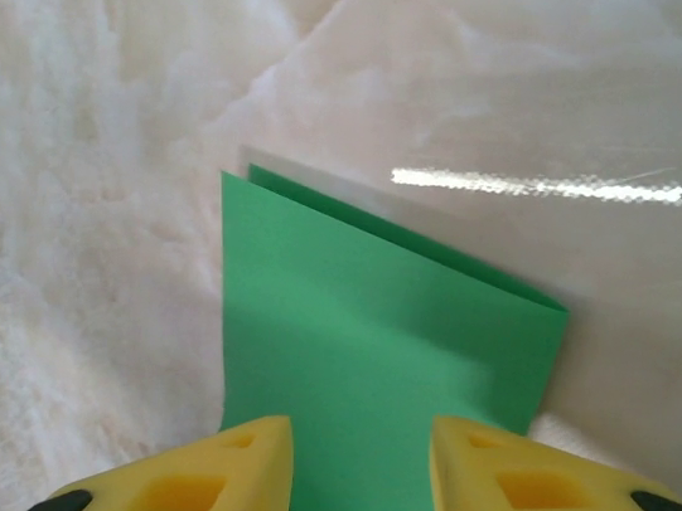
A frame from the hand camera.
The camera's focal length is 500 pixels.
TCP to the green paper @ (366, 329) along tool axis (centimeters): 3.3
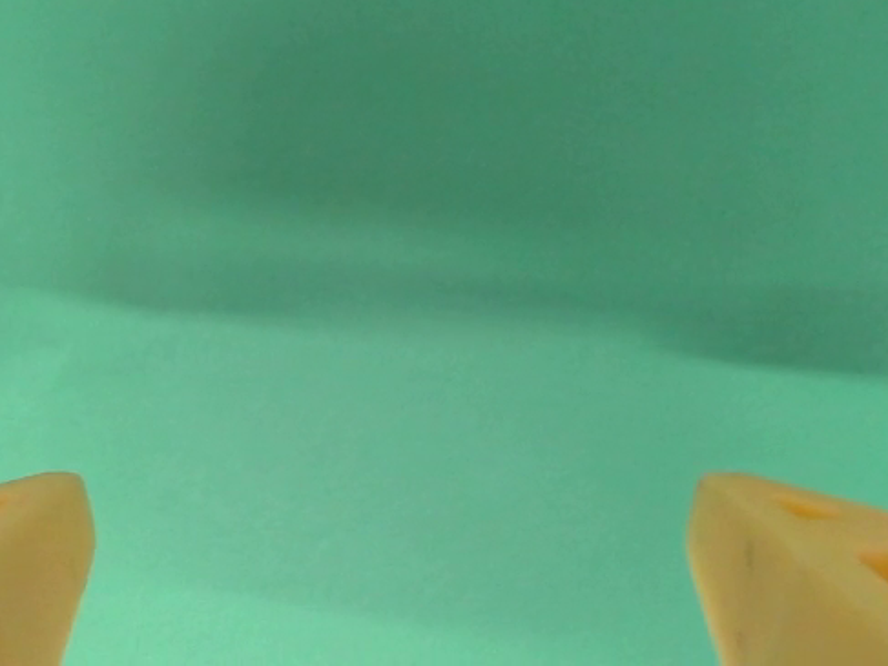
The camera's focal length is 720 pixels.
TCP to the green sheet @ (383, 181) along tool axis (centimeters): 3.7
